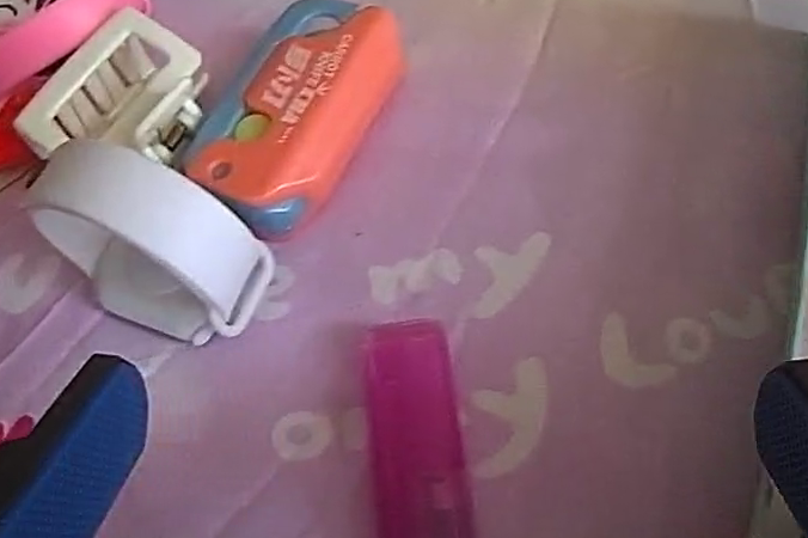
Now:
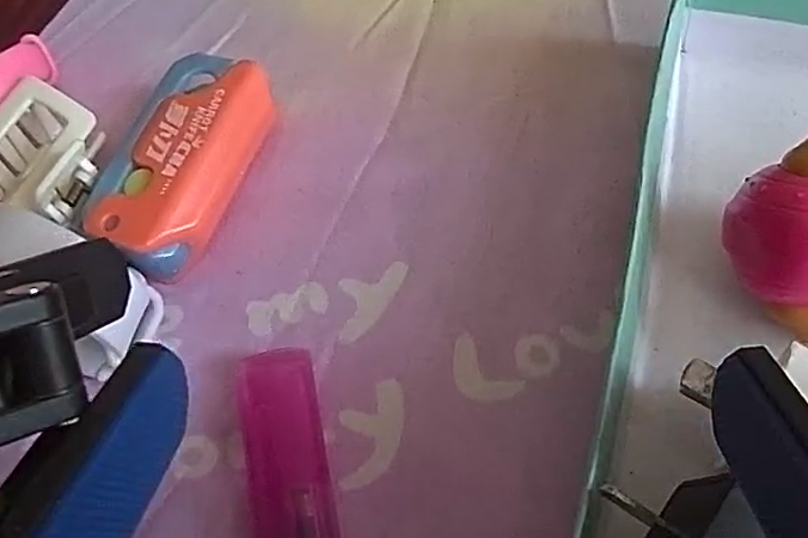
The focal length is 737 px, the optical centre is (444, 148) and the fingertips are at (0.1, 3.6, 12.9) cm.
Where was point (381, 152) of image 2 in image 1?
[516, 116]
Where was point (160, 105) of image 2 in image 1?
[277, 48]
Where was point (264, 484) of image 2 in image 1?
[392, 468]
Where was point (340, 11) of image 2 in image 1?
out of view
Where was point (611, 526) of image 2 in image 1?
[773, 524]
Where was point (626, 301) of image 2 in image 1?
[804, 286]
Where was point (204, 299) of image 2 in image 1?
[319, 261]
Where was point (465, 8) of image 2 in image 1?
out of view
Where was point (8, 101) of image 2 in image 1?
[102, 32]
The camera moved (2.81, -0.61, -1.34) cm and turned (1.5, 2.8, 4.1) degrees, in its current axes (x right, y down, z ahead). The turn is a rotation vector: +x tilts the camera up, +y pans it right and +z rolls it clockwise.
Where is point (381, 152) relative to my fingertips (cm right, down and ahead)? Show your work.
Same point in image 1: (516, 116)
Lens distortion: small
With the camera's turn undone = (516, 116) rotated by (-1.5, -2.8, -4.1) degrees = (478, 132)
Shift in x = 478 − 381 = 97 px
Pixels from centre = 478 − 444 = 34 px
Depth = (focal length × move right − pixels from centre × move ahead) / shift = (737 × 2.81 − 34 × (-1.34)) / 97 = (2070.97 − (-45.56)) / 97 = 2116.53 / 97 = 21.8 cm
Right of the camera = (x − centre x) × depth / focal length = (381 − 444) × 21.8 / 737 = -1.9 cm
Down from the camera = (y − centre y) × depth / focal length = (152 − 148) × 21.8 / 737 = 0.1 cm
From the fingertips = (right, down, depth) − fingertips = (-1.9, 0.1, 21.8) − (0.1, 3.6, 12.9) = (-2.0, -3.5, 8.9) cm
Would closing now pinch that exact spot? no
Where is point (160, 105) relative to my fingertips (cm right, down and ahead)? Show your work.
Same point in image 1: (277, 48)
Lens distortion: too large to triangulate
Depth by eye ≈ 21.2 cm
Right of the camera ≈ -8.6 cm
Down from the camera ≈ -1.3 cm
From the fingertips = (right, down, depth) − fingertips = (-8.6, -1.3, 21.2) − (0.1, 3.6, 12.9) = (-8.7, -4.9, 8.3) cm
Would closing now pinch that exact spot? no
